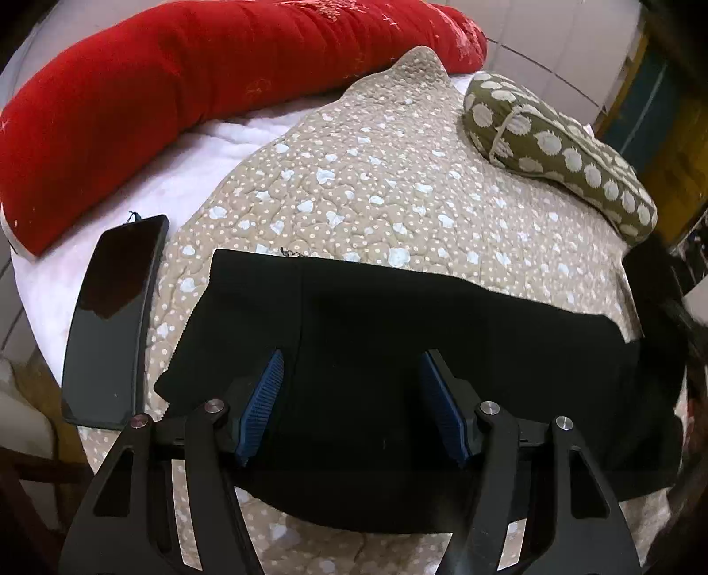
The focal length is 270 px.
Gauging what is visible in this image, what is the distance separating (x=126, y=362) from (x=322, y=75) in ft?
1.266

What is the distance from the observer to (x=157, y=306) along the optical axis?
14.1 cm

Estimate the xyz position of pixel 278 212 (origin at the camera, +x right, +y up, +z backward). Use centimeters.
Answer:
(-5.6, 5.9, -19.9)

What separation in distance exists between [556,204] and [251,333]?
393 millimetres

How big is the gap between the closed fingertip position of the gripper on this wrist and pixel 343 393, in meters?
0.019

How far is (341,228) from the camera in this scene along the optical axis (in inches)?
7.83

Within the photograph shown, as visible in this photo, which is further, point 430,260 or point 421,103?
point 421,103

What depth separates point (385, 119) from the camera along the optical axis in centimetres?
31.9

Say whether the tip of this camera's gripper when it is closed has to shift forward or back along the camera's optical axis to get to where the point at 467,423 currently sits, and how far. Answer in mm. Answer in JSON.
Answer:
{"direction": "back", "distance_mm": 62}

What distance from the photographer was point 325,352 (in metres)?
0.138

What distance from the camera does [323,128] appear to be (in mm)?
267

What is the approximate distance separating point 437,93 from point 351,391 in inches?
21.40

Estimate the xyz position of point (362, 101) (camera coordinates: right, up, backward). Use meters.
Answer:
(0.017, 0.269, -0.323)

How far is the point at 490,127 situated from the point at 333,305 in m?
0.323

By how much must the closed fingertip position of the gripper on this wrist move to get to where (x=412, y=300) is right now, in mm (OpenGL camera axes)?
(33, 29, -12)

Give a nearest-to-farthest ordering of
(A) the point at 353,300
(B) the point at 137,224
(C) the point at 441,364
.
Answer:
(C) the point at 441,364 < (A) the point at 353,300 < (B) the point at 137,224

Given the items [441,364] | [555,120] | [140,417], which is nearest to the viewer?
[140,417]

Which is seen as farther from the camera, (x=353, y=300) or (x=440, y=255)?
(x=440, y=255)

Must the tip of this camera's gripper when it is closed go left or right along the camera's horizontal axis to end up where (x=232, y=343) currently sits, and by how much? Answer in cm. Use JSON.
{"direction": "left", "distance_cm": 6.0}

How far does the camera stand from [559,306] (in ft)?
0.624

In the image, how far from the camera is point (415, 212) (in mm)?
217

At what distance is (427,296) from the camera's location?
144 mm

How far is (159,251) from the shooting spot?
157mm

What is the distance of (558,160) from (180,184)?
17.45 inches

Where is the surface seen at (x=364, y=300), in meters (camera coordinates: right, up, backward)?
(0.007, -0.006, -0.142)

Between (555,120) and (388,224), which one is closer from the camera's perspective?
(388,224)

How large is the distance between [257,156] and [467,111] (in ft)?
1.016
